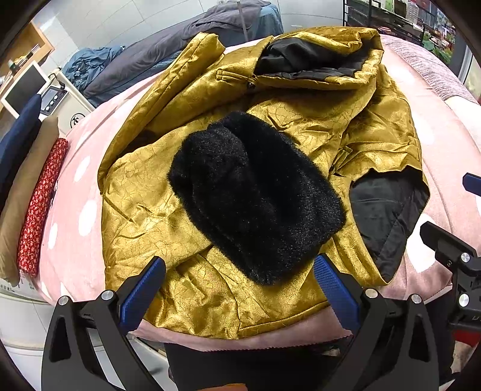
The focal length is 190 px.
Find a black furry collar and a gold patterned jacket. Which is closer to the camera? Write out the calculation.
Black furry collar: at (255, 195), depth ≈ 16.2 cm
Gold patterned jacket: at (145, 200), depth ≈ 21.9 cm
Compare the depths: 16.2 < 21.9
Closer to the camera: black furry collar
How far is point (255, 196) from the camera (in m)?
0.162
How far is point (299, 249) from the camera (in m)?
0.146
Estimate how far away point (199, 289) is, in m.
0.184
